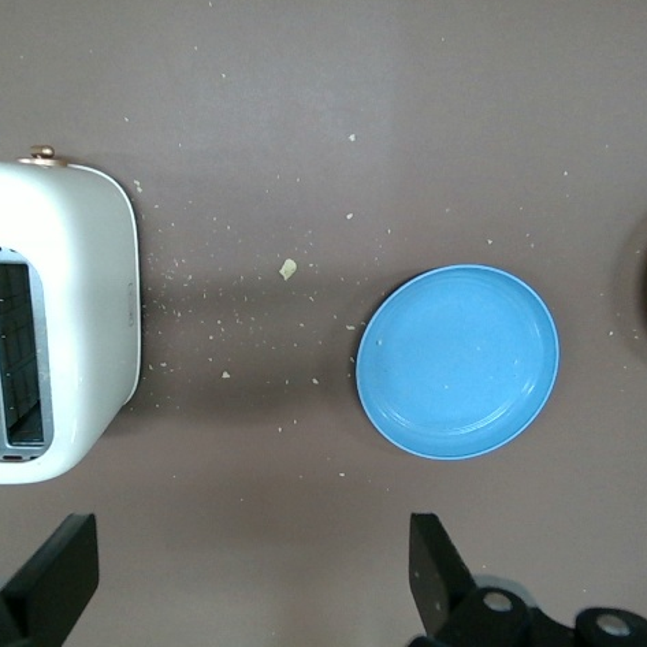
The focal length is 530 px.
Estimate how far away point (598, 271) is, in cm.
51.9
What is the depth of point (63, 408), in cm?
35.8
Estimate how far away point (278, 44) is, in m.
0.456
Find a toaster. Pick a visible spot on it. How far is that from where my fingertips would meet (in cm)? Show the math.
Where the fingertips would meet: at (255, 524), depth ≈ 16.4 cm
Toaster: at (36, 230), depth ≈ 32.9 cm
Forward = object depth - fingertip depth = 32.9 - 16.4 = 16.5 cm
Right of the fingertips ≈ -14.8 cm
Down from the fingertips ≈ -12.1 cm
Total distance = √(forward² + right² + down²) = √(16.5² + (-14.8)² + (-12.1)²) = 25.3 cm
